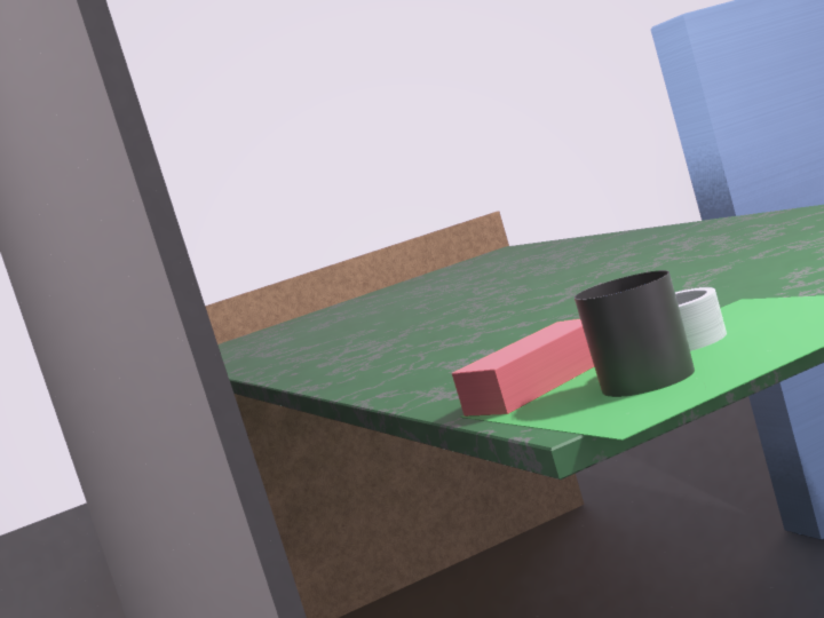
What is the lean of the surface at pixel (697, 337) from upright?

about 0 deg

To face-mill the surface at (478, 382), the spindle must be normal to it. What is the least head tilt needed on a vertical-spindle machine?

about 90 deg

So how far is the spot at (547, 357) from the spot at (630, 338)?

about 14.6 centimetres

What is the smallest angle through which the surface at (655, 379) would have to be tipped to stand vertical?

about 1 deg

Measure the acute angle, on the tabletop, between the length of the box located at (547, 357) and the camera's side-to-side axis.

about 43 deg

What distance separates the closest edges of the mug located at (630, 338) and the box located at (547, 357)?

about 7.0 centimetres

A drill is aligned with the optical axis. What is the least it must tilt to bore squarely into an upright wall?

about 6 deg

